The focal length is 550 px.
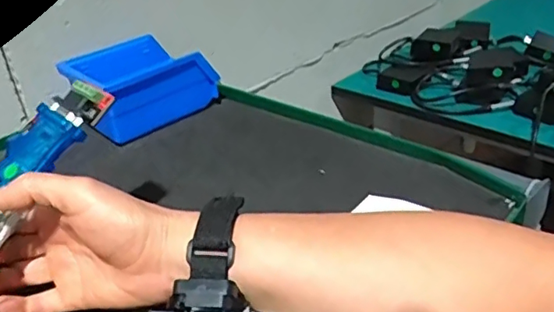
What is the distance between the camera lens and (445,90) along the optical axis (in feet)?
2.97

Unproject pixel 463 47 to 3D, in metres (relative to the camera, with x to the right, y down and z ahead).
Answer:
(0.375, -0.218, 1.107)

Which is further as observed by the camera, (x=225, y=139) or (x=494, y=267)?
(x=225, y=139)

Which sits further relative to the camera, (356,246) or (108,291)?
(108,291)

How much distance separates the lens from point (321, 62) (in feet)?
3.29

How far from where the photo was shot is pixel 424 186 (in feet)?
1.55

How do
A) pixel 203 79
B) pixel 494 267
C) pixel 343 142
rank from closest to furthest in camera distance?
1. pixel 494 267
2. pixel 343 142
3. pixel 203 79

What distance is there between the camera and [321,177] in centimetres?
48.8

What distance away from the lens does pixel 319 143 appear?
1.693 feet

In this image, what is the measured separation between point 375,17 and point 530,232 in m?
0.84

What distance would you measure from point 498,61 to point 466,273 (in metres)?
0.81

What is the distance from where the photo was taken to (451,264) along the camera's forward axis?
0.29 metres

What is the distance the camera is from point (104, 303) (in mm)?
345

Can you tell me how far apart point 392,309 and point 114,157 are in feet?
1.16

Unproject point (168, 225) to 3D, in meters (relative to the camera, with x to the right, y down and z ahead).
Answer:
(-0.064, 0.041, 0.324)

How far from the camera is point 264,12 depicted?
0.88m

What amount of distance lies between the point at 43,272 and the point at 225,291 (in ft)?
0.48

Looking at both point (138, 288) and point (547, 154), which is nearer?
point (138, 288)

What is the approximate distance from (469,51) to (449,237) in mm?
864

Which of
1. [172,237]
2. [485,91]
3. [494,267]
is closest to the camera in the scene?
[494,267]

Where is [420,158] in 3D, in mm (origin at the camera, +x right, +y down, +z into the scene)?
(126, 2, 485)

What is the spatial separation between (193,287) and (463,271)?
5.67 inches

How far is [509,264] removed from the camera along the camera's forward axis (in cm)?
28.7
